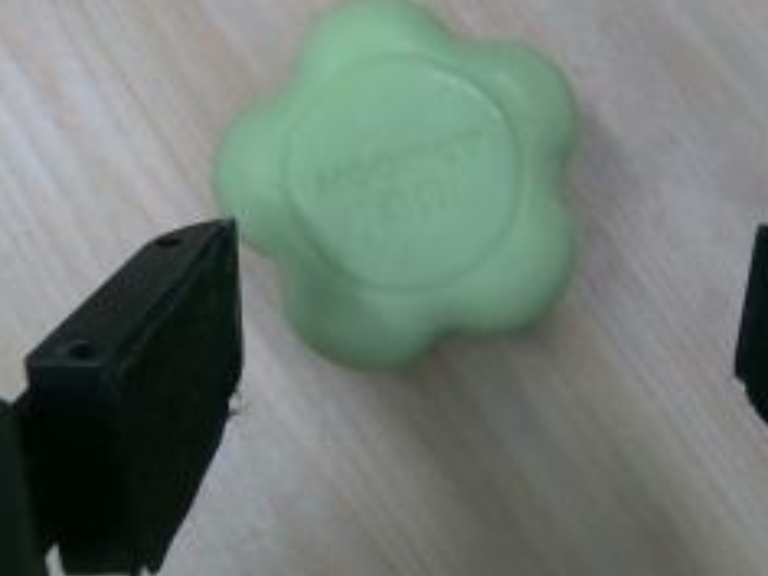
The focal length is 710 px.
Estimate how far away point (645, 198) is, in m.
0.150
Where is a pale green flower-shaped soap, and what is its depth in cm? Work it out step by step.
Position in the image: (390, 168)
Edges: (395, 1), (395, 364)
Size in the image = 364 - 1 = 363 px
Actual size: about 6.1 cm
Depth = focal length * actual size / size in the image = 710 * 6.1 / 363 = 11.9 cm
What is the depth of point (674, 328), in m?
0.148
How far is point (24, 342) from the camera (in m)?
0.146
